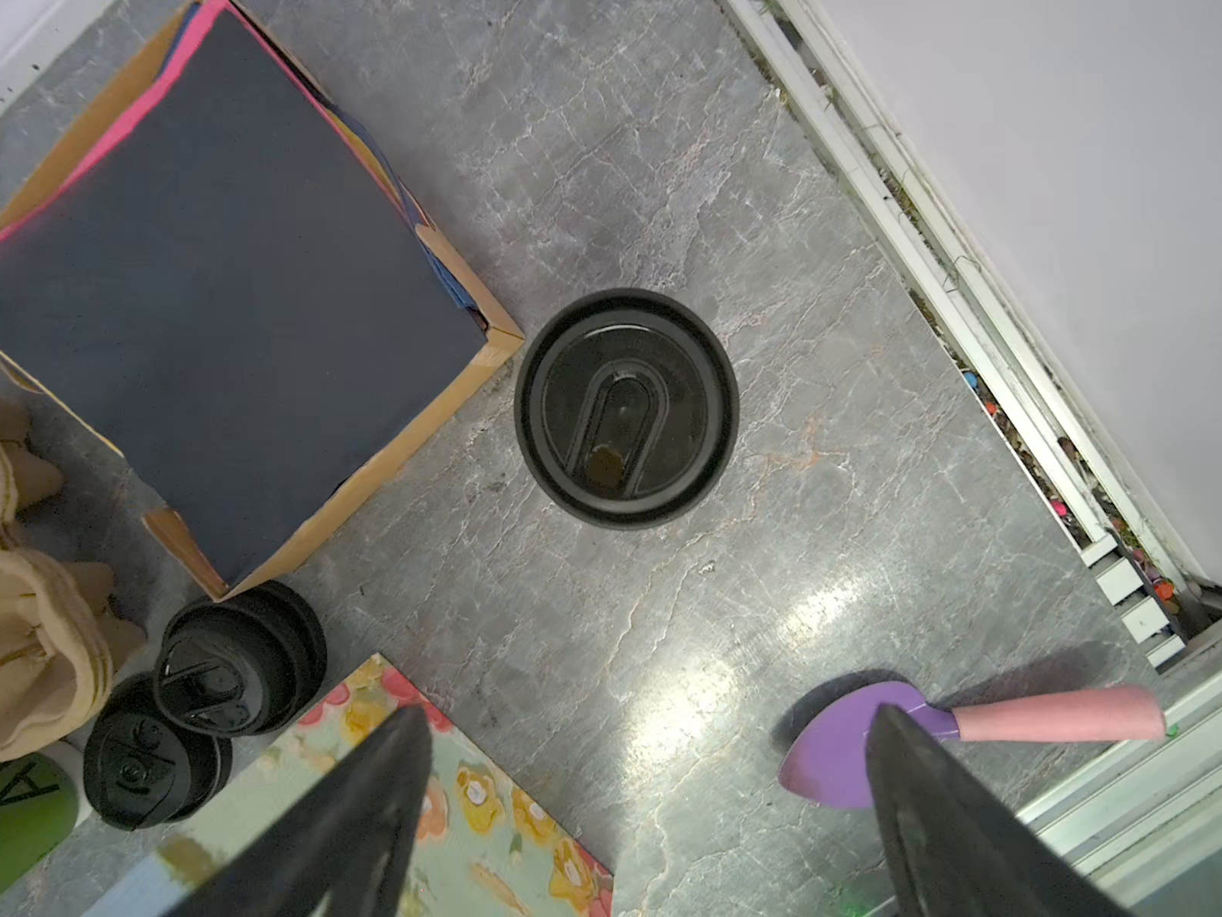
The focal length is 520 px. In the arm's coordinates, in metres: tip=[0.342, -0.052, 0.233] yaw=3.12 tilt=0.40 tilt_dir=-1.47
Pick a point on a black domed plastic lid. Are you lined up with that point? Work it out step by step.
Black domed plastic lid: at (625, 387)
Spot straight below the gripper: (661, 502)
Offset right in the picture ≈ -0.010 m
Offset up in the picture ≈ 0.063 m
Picture right, in the arm's axes = (cos(yaw), sin(yaw)) = (cos(3.12), sin(3.12)) = (-1.000, 0.022)
Picture up, in the arm's axes = (-sin(yaw), cos(yaw)) = (-0.022, -1.000)
Move = offset right × picture right + offset up × picture up = -0.010 × (-1.000, 0.022) + 0.063 × (-0.022, -1.000) = (0.009, -0.063) m
Target = tip + move = (0.342, -0.052) + (0.009, -0.063) = (0.351, -0.115) m
Distance to move = √(0.009² + (-0.063)²) = 0.064 m
Lined up (within 0.02 m)? 0.064 ≥ 0.02, so no
